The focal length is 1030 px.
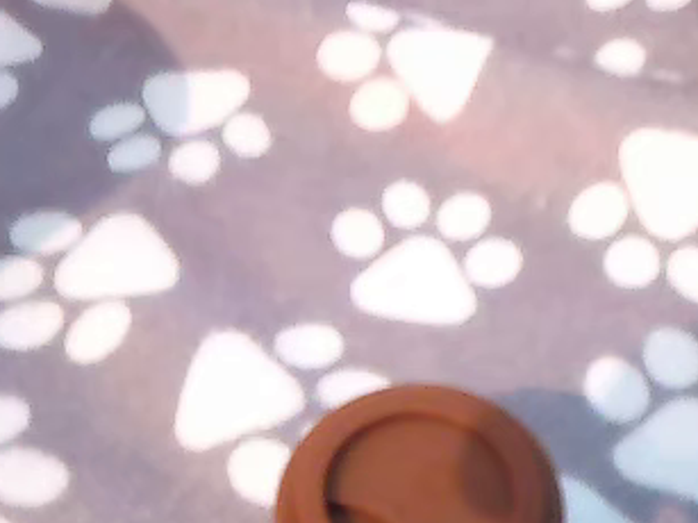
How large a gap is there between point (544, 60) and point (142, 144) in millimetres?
73

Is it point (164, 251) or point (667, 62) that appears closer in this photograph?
point (164, 251)

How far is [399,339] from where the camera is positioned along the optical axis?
15.8 cm

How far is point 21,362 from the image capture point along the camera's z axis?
0.153 metres

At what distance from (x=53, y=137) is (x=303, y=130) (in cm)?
4.4

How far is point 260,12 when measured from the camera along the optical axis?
198 mm

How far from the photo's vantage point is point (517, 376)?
0.153 metres

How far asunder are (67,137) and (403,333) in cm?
7.2

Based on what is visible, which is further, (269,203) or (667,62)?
(667,62)

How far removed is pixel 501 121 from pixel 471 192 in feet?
0.046

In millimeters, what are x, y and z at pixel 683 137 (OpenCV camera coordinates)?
(57, -21, 176)

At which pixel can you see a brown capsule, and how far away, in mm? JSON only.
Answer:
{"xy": [417, 510], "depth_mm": 102}

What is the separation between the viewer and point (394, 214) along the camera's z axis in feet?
0.575

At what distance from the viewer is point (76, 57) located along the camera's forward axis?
0.200 m

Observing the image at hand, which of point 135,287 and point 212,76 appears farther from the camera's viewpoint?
point 212,76

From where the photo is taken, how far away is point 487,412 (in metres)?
0.109

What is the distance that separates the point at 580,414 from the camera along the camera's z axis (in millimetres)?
149

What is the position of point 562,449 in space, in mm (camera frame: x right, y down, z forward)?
(30, 27, 145)
